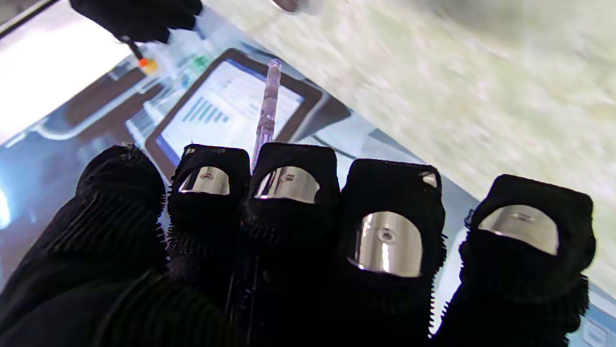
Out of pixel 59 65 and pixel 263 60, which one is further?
pixel 59 65

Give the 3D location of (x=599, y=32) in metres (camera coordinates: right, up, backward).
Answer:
(0.163, 0.079, -0.221)

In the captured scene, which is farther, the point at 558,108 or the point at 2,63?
the point at 2,63

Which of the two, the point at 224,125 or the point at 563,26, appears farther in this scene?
the point at 224,125

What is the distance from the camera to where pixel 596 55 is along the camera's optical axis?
23.3 cm

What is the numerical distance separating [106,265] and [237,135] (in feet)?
2.405

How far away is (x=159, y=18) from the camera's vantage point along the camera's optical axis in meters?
0.253

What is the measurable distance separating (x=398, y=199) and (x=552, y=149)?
12.03 inches

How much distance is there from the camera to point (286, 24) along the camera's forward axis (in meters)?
0.590

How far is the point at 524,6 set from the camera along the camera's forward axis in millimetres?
245

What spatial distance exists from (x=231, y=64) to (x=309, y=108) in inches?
11.49

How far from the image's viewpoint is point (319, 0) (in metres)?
0.447

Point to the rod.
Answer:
[267,109]

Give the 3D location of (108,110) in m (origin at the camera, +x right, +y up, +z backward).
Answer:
(-0.531, 0.169, -0.947)

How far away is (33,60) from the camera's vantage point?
1173 mm

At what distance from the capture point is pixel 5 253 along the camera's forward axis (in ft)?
2.520

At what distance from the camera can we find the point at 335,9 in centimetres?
43.7

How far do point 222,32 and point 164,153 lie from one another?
405 millimetres
